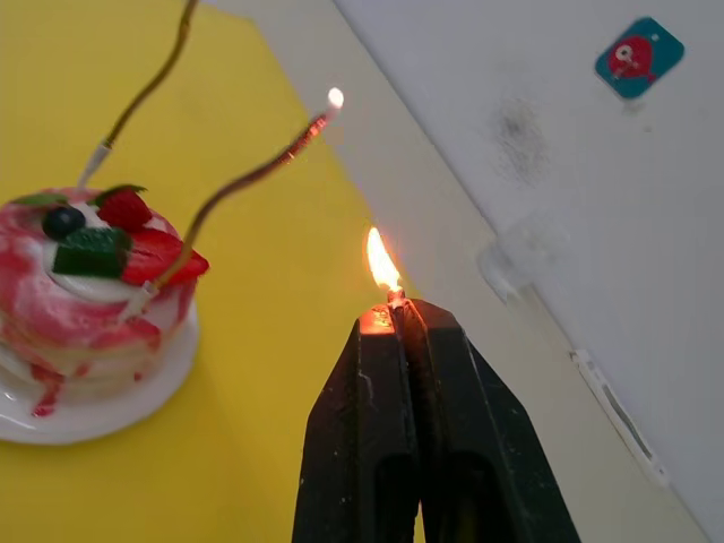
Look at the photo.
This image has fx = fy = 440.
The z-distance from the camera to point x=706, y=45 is 52 centimeters.
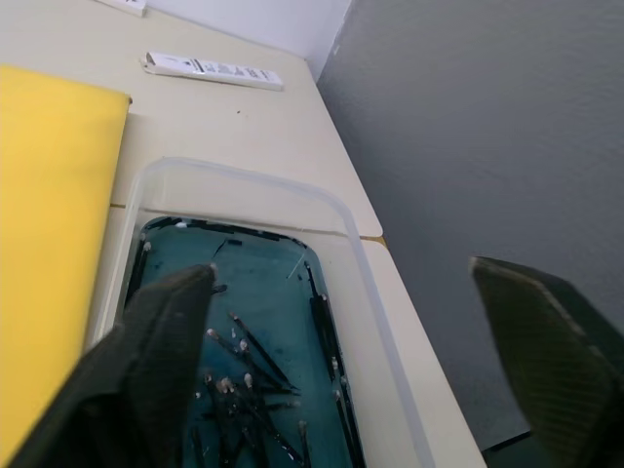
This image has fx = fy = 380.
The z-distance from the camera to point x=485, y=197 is 36 centimeters.
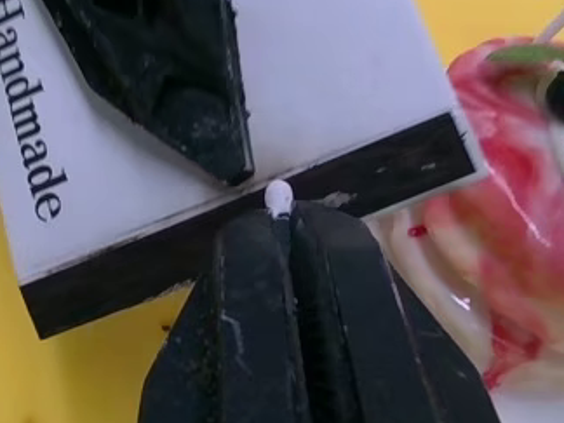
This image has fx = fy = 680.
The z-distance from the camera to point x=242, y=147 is 11 centimeters.
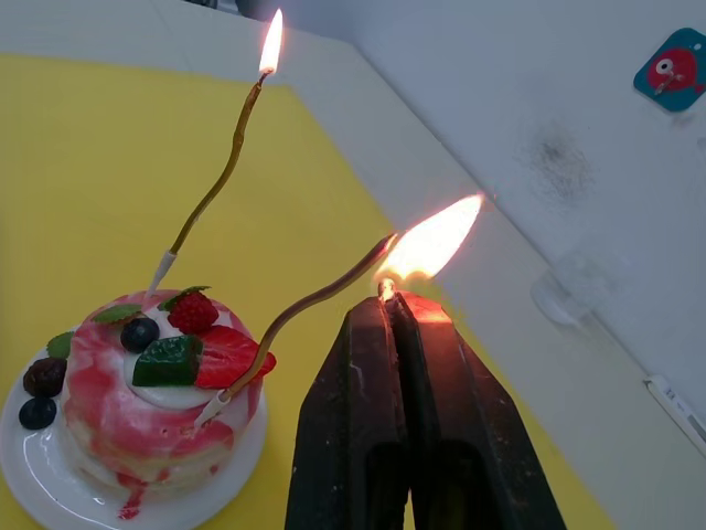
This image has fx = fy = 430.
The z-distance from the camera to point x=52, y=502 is 18 centimeters.
